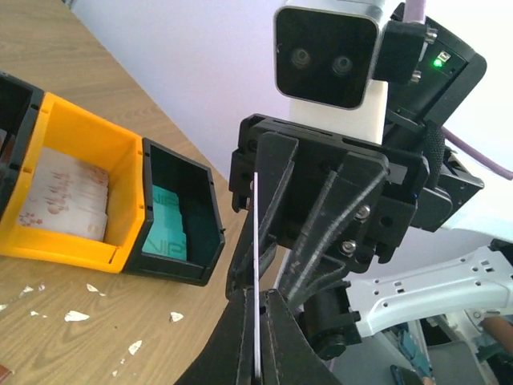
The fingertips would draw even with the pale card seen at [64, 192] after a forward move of 27 centimeters.
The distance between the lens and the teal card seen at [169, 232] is 45 centimeters.
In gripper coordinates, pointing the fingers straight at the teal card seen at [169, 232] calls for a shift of 12 centimeters to the left and 17 centimeters down.
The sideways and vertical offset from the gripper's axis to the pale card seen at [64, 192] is 23 centimeters to the left and 9 centimeters down.
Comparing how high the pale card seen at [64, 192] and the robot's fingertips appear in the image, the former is higher.
